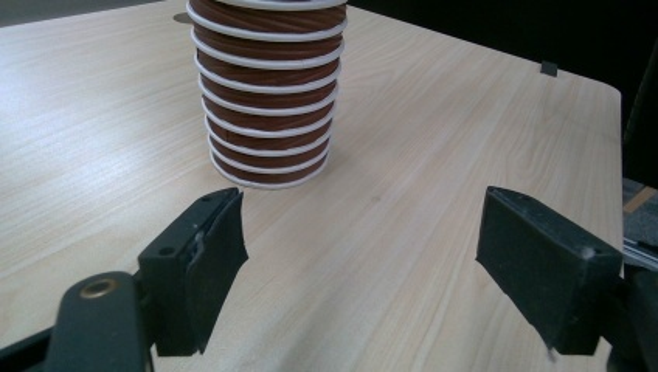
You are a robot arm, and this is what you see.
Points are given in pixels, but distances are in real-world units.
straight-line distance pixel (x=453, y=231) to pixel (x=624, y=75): 0.99 m
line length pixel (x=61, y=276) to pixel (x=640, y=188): 1.65 m
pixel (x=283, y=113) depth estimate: 0.19 m
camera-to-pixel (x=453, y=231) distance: 0.22 m
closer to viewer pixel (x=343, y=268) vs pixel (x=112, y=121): pixel (x=343, y=268)
